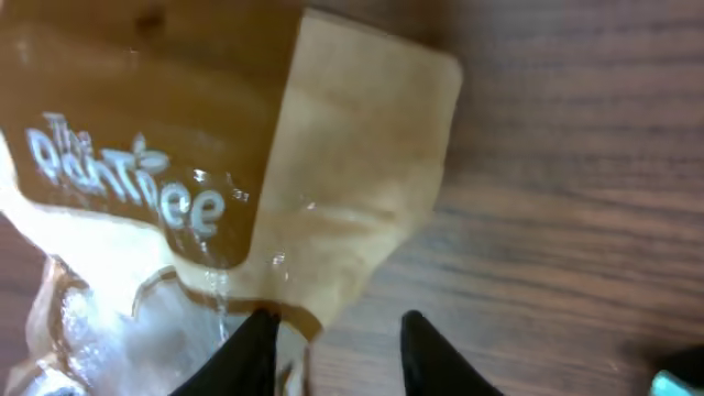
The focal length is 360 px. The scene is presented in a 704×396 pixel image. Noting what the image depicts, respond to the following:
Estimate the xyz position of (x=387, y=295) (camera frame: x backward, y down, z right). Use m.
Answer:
(-0.135, 0.037, 0.015)

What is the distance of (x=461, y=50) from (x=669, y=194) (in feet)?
0.241

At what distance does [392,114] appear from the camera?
10.1 centimetres

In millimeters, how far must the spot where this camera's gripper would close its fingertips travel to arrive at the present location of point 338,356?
69

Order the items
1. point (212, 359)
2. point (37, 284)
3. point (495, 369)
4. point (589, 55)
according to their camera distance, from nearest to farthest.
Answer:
point (212, 359)
point (589, 55)
point (495, 369)
point (37, 284)

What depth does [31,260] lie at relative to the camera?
0.518 ft

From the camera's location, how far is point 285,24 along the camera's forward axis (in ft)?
0.316

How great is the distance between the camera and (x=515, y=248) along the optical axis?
11.7 cm

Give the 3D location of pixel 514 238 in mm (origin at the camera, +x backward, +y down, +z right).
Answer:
(-116, 13, 54)

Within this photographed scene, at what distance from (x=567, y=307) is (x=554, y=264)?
0.019 metres

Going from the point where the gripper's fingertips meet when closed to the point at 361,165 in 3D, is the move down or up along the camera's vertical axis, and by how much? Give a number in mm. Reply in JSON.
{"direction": "up", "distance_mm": 44}

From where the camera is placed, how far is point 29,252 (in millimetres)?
156

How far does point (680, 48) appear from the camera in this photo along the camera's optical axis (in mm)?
86

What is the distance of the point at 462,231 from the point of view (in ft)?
0.386

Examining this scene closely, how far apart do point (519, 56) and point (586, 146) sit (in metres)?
0.032

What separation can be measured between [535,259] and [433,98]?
64 millimetres

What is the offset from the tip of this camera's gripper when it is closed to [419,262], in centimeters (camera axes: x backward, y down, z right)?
(-3.1, -1.2, 2.5)

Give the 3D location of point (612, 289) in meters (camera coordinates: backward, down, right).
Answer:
(-0.118, 0.031, 0.088)

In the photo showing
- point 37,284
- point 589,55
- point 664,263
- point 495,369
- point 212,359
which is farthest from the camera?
point 37,284

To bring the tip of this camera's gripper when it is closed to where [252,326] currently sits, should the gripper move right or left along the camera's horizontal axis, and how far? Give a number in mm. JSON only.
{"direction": "left", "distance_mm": 22}

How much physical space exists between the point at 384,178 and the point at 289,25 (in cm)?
5.0

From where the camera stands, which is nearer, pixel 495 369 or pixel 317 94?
pixel 317 94

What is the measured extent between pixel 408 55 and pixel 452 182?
40 millimetres

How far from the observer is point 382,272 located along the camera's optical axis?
130 millimetres

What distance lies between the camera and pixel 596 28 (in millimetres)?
87

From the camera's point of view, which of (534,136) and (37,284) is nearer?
(534,136)

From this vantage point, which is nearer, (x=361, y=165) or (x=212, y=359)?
(x=212, y=359)
